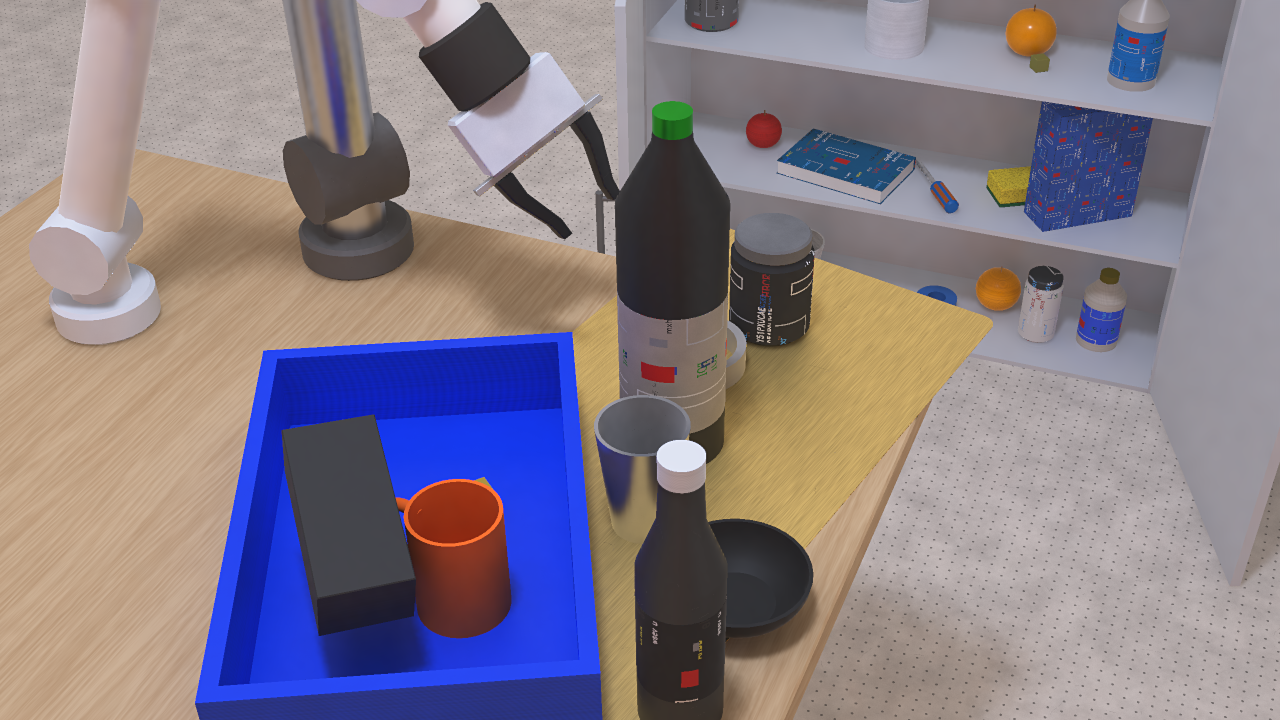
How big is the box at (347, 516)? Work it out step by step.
Physical size ≈ 14.7 cm
Edge pixels: (328, 422), (370, 624)
Size in the image = √((370 − 328)² + (624 − 422)²) = 206 px
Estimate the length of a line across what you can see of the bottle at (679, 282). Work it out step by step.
Physical size ≈ 8.4 cm
Edge pixels: (617, 282), (727, 282)
Size in the image = 727 − 617 = 110 px
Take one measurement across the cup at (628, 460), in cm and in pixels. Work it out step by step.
Physical size ≈ 9.3 cm
Edge pixels: (609, 507), (655, 396)
Size in the image = √((655 − 609)² + (507 − 396)²) = 120 px
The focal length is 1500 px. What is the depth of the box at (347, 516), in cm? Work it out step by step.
Distance from the camera = focal length × physical size ÷ size in the image = 1500 × 14.7 ÷ 206 = 107.0 cm
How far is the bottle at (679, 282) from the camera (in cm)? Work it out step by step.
Distance from the camera = focal length × physical size ÷ size in the image = 1500 × 8.4 ÷ 110 = 114.5 cm
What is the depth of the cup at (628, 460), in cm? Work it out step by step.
Distance from the camera = focal length × physical size ÷ size in the image = 1500 × 9.3 ÷ 120 = 116.3 cm
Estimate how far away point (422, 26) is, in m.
1.21
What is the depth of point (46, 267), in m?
1.36
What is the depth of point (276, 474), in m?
1.22
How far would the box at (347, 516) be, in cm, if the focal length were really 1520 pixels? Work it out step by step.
Distance from the camera = focal length × physical size ÷ size in the image = 1520 × 14.7 ÷ 206 = 108.5 cm
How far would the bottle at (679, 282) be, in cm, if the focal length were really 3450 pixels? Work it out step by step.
Distance from the camera = focal length × physical size ÷ size in the image = 3450 × 8.4 ÷ 110 = 263.5 cm
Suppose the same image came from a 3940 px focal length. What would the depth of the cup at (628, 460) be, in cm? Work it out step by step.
Distance from the camera = focal length × physical size ÷ size in the image = 3940 × 9.3 ÷ 120 = 305.4 cm
